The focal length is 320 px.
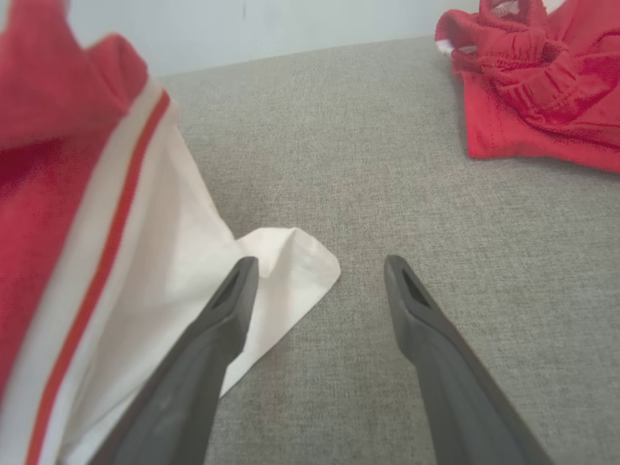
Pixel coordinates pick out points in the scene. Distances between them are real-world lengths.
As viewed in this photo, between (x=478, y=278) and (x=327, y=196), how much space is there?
0.257 ft

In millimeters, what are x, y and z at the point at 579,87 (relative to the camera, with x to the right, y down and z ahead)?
(121, -65, 131)

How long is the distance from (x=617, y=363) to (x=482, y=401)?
0.080 m

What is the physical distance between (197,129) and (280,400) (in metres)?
0.179

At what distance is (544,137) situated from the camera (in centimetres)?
14.1

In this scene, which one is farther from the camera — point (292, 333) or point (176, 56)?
point (176, 56)

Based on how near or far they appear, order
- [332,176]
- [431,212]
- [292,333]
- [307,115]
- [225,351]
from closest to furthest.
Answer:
1. [225,351]
2. [292,333]
3. [431,212]
4. [332,176]
5. [307,115]

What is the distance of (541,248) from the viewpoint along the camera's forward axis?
0.408 feet

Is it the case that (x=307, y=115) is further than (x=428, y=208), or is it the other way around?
(x=307, y=115)

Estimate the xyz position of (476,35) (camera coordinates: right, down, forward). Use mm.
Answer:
(88, -104, 158)

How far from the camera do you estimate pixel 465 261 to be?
12.7cm

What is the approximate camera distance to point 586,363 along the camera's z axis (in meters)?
0.099

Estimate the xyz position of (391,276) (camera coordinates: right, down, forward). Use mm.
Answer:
(25, 13, 97)

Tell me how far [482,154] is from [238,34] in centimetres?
39.0

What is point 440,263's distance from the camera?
128mm

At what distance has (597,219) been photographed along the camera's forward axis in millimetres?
128

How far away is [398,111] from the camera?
0.193 m

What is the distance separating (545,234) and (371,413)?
0.336ft

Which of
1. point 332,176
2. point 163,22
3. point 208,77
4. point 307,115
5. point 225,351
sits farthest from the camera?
point 163,22

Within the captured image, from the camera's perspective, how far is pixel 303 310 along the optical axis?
126 millimetres

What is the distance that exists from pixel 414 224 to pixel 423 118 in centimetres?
8.0

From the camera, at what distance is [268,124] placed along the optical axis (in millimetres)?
206

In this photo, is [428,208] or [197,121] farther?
[197,121]
